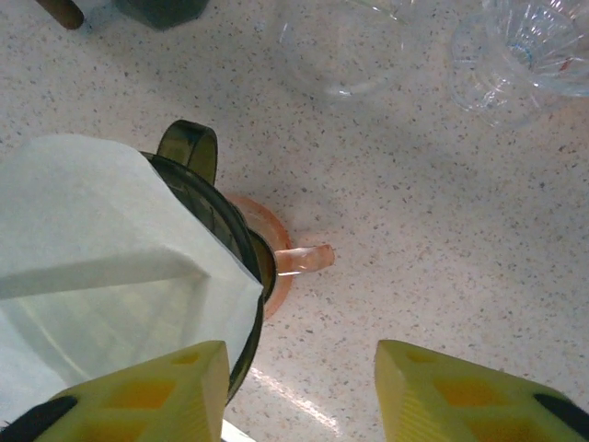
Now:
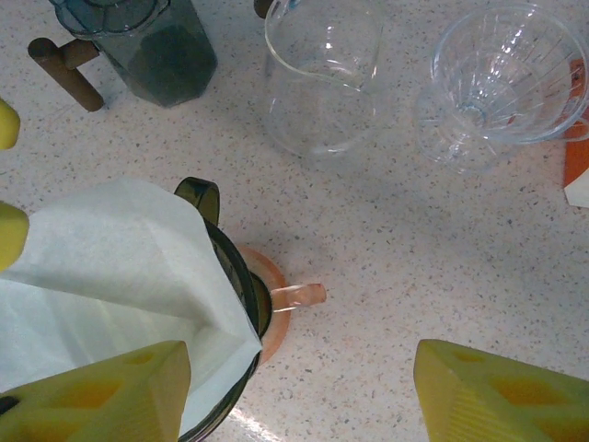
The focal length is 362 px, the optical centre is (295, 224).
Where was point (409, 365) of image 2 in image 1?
[414, 331]
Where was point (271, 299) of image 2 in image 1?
[274, 262]
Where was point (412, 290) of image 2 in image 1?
[426, 254]
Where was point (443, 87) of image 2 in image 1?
[492, 18]
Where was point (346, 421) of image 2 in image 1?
[345, 382]
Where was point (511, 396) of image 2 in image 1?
on the gripper
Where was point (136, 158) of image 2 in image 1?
[125, 90]
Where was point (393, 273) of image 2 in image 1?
[407, 234]
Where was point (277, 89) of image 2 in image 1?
[289, 13]
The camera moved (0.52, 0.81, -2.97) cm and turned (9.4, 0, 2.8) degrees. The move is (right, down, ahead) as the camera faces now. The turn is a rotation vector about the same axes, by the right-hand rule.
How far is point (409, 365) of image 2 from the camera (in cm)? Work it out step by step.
Match in image 1: (414, 331)
Lens distortion: small
Corrected for the turn = (414, 331) rotated by (-9.4, 0, -2.8) degrees = (429, 393)
Shift in y = 393 − 365 = 28 px
Pixels from centre = 393 − 224 = 169 px
Depth = (focal length × move down − pixels from centre × move ahead) / shift = (362 × 0.81 − 169 × (-2.97)) / 28 = (293.22 − (-501.93)) / 28 = 795.15 / 28 = 28.4 cm
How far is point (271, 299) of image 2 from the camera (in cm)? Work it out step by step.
Match in image 1: (274, 262)
Lens distortion: small
Corrected for the turn = (274, 262) rotated by (-9.4, 0, -2.8) degrees = (277, 325)
Shift in y = 325 − 299 = 26 px
Pixels from centre = 325 − 224 = 101 px
Depth = (focal length × move down − pixels from centre × move ahead) / shift = (362 × 0.81 − 101 × (-2.97)) / 26 = (293.22 − (-299.97)) / 26 = 593.19 / 26 = 22.8 cm
